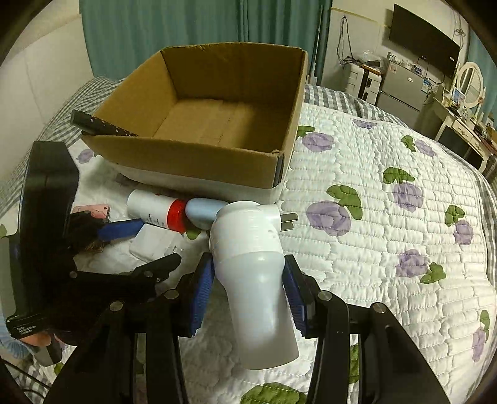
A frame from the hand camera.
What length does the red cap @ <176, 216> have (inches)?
1.3 in
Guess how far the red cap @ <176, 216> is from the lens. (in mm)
179 mm
